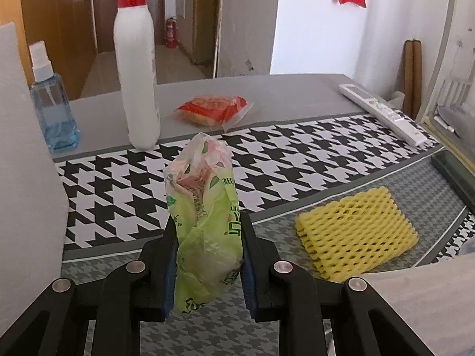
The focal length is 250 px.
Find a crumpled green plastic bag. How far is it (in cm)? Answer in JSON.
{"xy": [204, 218], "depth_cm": 9.8}
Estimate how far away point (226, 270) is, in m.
0.090
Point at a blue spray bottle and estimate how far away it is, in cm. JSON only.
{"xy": [53, 109], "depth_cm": 23.3}
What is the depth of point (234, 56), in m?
1.698
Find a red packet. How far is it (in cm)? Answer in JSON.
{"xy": [213, 113], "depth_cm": 29.2}
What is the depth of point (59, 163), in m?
0.242
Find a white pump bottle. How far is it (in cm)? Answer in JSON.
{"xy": [136, 76], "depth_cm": 21.4}
